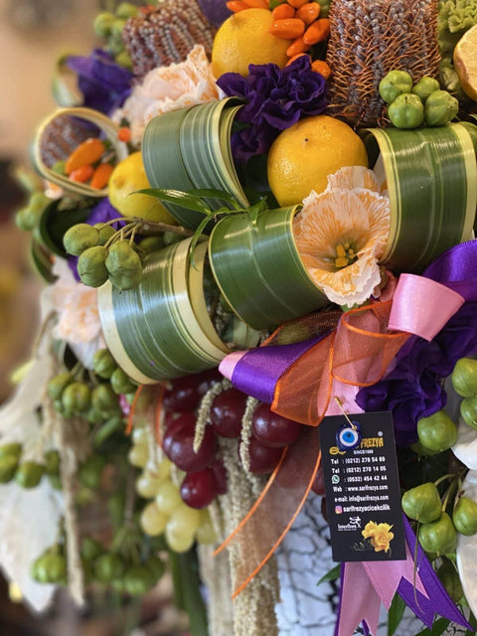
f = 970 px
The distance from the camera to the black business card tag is 53.6 centimetres.
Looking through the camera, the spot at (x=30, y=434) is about 77.2 centimetres away.
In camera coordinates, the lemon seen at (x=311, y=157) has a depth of 54.9 centimetres.
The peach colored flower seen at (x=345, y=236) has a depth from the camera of 55.1 centimetres.
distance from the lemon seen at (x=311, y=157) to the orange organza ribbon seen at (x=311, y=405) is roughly 14.1 centimetres
